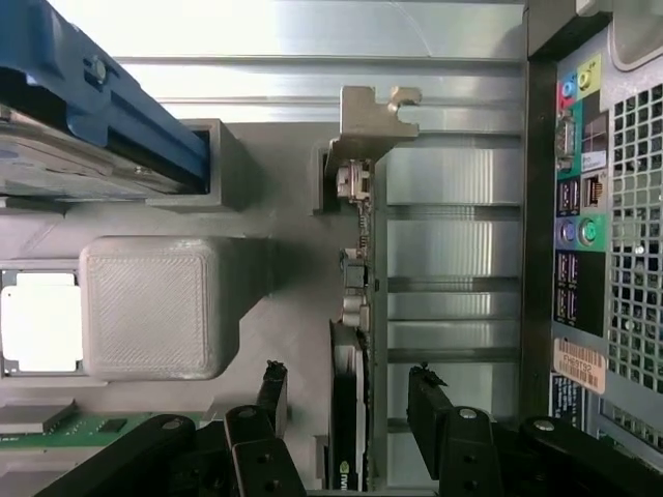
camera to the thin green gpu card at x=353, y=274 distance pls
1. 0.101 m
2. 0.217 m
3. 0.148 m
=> 3.
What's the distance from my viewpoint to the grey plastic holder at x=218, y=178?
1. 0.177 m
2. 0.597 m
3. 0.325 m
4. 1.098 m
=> 1.
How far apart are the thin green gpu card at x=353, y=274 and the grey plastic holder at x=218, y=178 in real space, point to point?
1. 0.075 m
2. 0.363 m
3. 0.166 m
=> 1.
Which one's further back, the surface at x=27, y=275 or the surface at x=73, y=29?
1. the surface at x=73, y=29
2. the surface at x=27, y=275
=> 2.
